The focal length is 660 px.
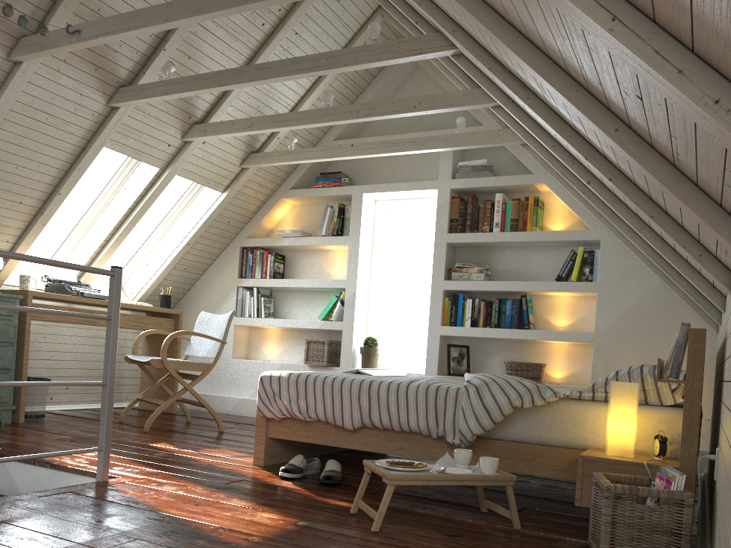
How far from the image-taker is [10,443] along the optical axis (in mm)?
3124

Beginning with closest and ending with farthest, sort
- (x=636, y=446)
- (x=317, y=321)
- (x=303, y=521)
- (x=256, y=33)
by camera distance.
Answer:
(x=303, y=521), (x=636, y=446), (x=256, y=33), (x=317, y=321)

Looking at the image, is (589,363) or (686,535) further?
(589,363)

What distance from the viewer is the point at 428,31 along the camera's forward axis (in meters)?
3.06

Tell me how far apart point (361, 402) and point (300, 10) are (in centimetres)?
261

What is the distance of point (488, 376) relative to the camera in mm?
2702

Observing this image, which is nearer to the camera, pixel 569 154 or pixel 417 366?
pixel 569 154

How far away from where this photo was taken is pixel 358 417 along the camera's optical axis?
2.74 meters

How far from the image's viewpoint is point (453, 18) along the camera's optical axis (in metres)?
2.28

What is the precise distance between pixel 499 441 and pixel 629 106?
5.12 feet

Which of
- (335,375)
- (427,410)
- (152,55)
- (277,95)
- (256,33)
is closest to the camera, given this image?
(427,410)

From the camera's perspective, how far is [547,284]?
432 cm

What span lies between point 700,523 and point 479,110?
10.4ft

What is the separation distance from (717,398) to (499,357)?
206 centimetres

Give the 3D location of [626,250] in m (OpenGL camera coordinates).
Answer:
(1.62, 0.14, -4.13)

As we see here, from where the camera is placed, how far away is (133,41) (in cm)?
373

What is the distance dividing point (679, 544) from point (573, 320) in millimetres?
2735

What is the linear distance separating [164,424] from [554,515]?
2.83 m

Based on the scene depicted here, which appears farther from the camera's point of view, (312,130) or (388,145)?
(312,130)

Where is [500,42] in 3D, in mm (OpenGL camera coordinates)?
(314, 533, -1612)

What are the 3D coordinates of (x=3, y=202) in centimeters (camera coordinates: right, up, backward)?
(-213, 41, -395)

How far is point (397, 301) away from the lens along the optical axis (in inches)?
205

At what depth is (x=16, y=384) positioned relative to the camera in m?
2.14
